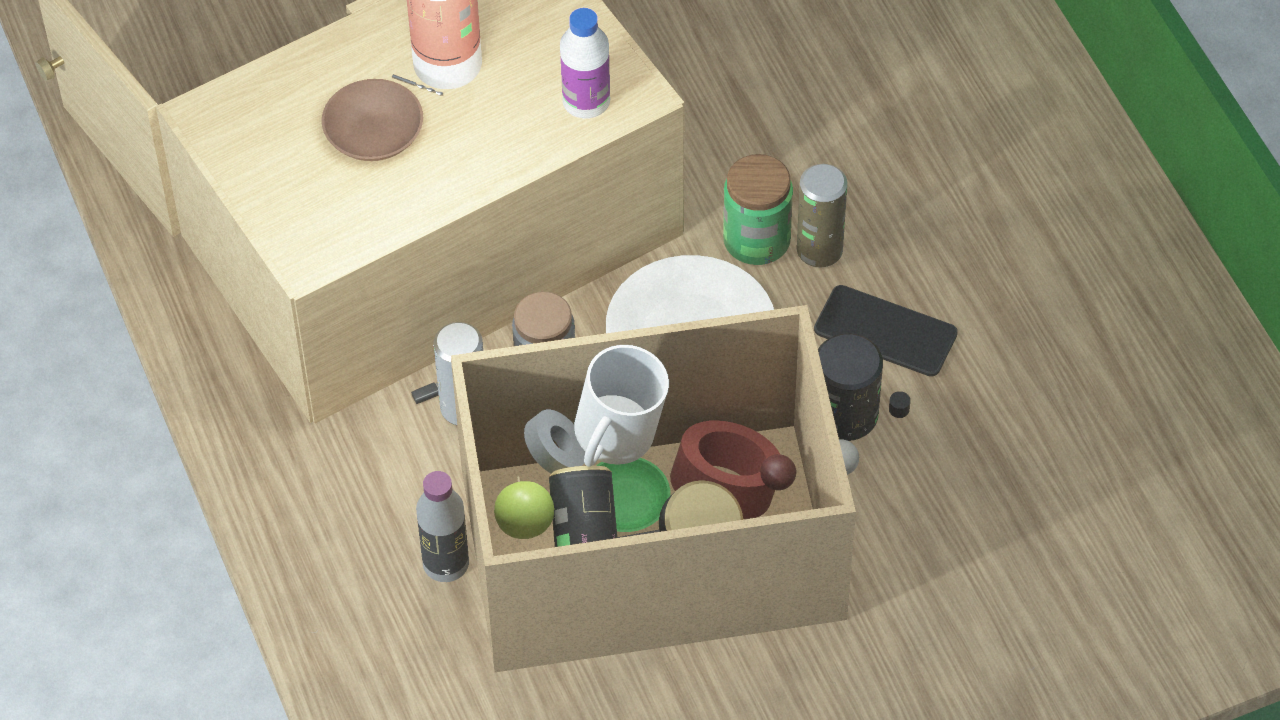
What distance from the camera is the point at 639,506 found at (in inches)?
148.43

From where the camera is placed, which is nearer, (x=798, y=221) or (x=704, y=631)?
(x=704, y=631)

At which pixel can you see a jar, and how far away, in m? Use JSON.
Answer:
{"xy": [757, 209], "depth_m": 3.869}

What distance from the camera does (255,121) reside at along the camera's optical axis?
3780 mm

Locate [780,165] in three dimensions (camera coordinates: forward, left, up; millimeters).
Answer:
(3890, -158, 218)

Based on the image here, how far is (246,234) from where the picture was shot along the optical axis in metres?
3.69

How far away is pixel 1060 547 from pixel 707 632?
400 mm

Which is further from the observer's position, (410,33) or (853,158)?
(853,158)

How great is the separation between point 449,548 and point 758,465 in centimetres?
35.3

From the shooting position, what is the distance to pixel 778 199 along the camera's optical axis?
3865 mm

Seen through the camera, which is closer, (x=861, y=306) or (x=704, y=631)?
(x=704, y=631)

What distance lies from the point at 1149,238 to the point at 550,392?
75.5 centimetres

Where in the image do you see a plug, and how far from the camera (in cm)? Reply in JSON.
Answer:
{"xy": [425, 393], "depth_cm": 385.3}

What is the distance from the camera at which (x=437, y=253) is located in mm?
3730

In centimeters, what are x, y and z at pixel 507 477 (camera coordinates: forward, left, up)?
(379.7, 14.5, -12.9)

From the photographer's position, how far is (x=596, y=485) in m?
3.59

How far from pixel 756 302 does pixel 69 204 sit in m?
1.48

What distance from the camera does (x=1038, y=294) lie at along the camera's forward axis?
3.93m

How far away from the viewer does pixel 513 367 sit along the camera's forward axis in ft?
11.96
